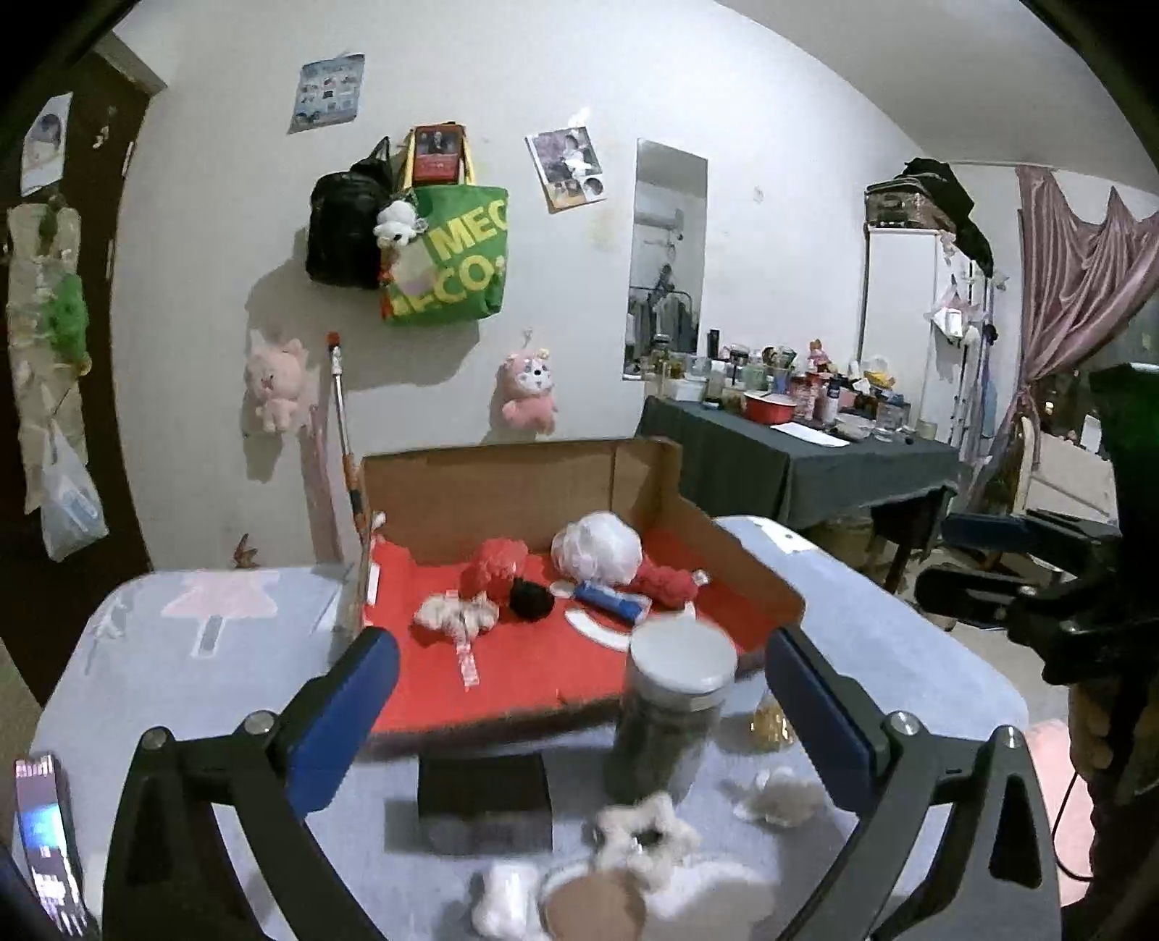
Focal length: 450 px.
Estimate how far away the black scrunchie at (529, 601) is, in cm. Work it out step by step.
Physical size ≈ 4.3 cm
Opposite edges: (508, 594), (552, 609)
Apparent size = √((552 - 508)² + (609 - 594)²) = 46 px
Distance = focal length × physical size / apparent size = 450 × 4.3 / 46 = 42.1 cm
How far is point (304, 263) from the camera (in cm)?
92.6
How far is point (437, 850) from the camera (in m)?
0.18
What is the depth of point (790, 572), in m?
0.51
